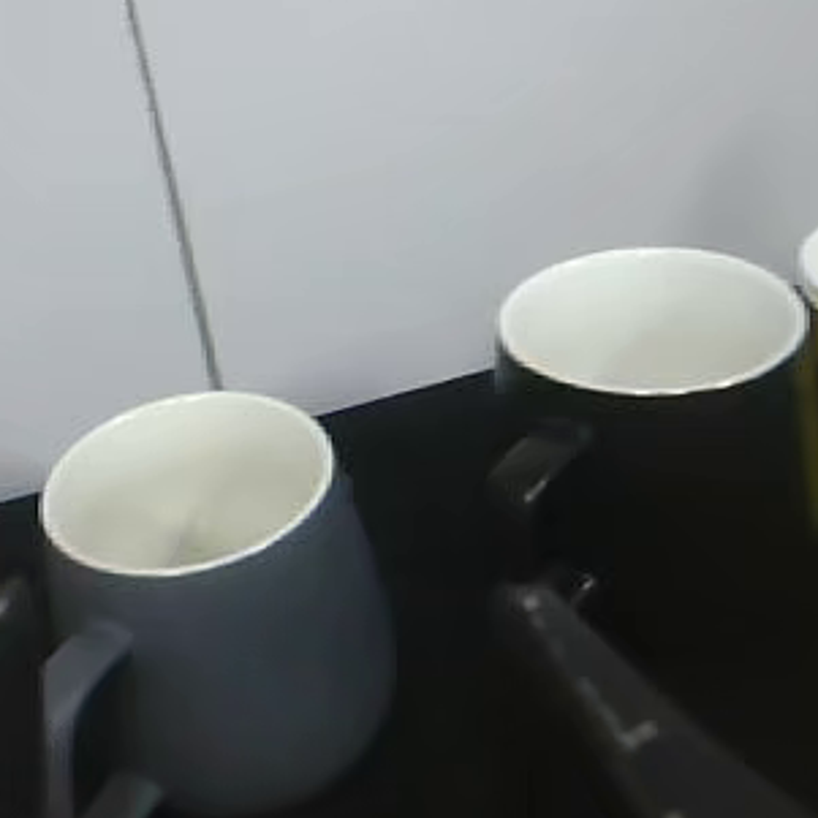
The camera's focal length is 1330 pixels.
What depth does the camera see the gray cup at pixel (237, 669) at, in millimetres? 317mm.
How far should the jaws open to grab the gray cup at pixel (237, 669), in millimetres? 89mm.
